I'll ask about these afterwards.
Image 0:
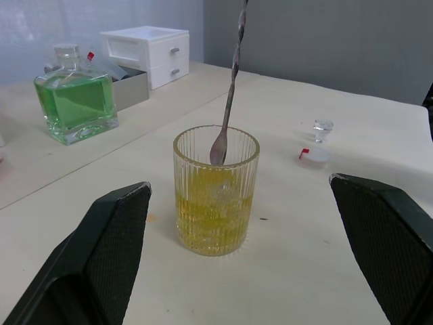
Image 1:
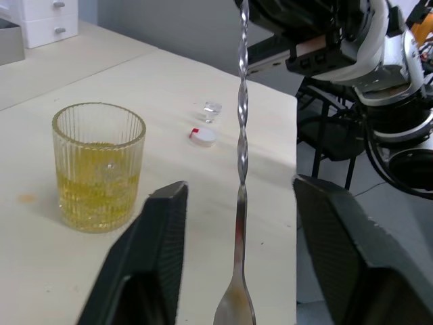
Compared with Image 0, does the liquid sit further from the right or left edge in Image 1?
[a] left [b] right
b
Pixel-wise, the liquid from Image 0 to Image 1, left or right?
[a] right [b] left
b
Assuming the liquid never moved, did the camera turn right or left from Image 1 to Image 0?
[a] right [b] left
b
